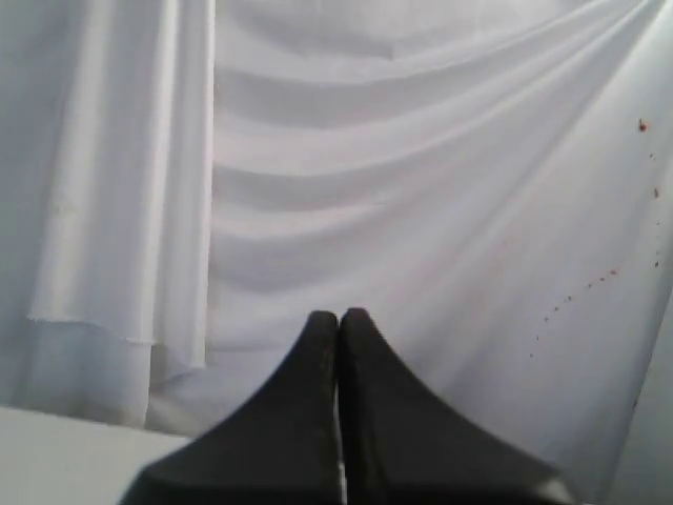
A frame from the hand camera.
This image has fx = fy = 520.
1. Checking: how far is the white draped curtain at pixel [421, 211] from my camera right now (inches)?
Around 34.0 inches.
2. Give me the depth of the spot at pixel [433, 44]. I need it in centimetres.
Roughly 81.8 centimetres.
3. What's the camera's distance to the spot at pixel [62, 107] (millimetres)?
I'd estimate 770 millimetres.
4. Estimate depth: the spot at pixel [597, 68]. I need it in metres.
Roughly 0.828 metres.
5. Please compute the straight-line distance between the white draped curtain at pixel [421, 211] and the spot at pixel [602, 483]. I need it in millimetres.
Roughly 560 millimetres in a straight line.
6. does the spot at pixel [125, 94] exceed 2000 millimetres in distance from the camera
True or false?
false
